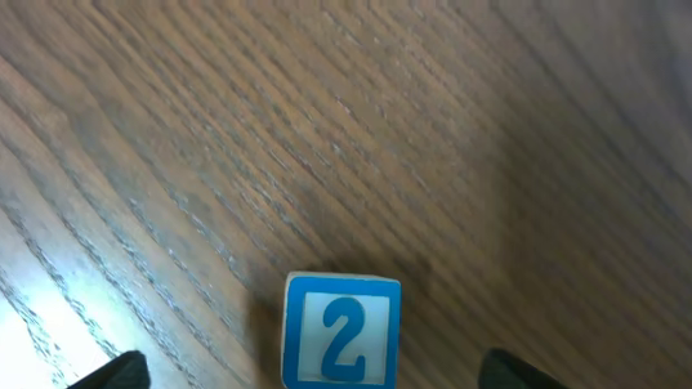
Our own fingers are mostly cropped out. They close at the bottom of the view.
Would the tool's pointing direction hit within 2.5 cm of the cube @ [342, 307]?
Yep
